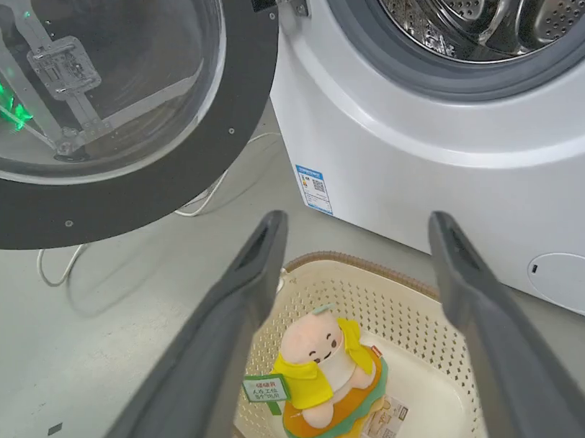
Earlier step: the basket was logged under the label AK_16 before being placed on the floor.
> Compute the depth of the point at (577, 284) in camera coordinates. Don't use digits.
forty-one centimetres
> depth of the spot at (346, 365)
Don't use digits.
forty-one centimetres
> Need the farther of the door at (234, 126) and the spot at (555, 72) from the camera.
the door at (234, 126)
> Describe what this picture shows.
A two-fingered gripper is above a cream basket containing a plush toy in a yellow jacket, in front of a white washing machine with its round door open.
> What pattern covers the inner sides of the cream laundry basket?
The sides are covered with rows of small round holes.
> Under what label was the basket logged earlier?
AK_16
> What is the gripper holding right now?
Nothing; it is open and empty.
